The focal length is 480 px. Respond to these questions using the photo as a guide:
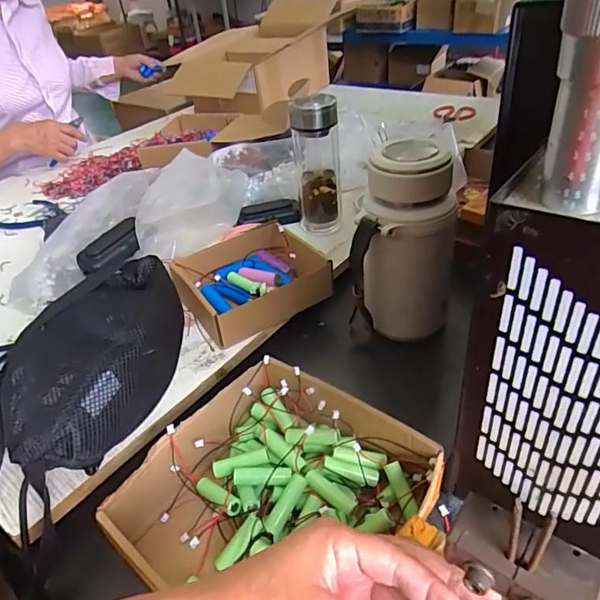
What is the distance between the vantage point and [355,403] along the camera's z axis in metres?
0.437

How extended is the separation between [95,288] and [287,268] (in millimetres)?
237

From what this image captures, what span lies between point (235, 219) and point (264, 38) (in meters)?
0.884

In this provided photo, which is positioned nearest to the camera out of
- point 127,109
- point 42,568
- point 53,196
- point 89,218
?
point 42,568

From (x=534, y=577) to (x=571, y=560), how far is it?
0.018 metres

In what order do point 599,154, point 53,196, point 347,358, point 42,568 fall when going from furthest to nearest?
1. point 53,196
2. point 347,358
3. point 42,568
4. point 599,154

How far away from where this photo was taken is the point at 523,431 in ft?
0.540

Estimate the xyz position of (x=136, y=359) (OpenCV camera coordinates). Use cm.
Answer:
(-15.9, 5.8, 47.1)

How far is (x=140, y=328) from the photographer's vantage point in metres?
0.483

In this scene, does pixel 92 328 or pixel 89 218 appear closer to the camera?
pixel 92 328

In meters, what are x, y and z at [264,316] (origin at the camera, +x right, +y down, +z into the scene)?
(-0.041, 0.019, 0.569)

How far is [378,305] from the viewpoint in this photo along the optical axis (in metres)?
0.563

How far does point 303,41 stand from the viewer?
1.154 meters

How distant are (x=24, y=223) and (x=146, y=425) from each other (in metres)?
0.591

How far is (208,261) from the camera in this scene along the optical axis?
0.637 metres

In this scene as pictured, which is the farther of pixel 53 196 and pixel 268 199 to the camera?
pixel 53 196

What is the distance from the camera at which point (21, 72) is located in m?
1.120

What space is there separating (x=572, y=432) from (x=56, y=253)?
68.1 centimetres

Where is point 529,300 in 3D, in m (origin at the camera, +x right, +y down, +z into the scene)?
(0.064, 0.000, 0.136)

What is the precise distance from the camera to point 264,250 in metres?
0.655

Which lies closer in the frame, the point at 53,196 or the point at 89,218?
the point at 89,218

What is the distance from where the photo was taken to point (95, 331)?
479 mm

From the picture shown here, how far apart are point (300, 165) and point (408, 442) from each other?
0.473 m
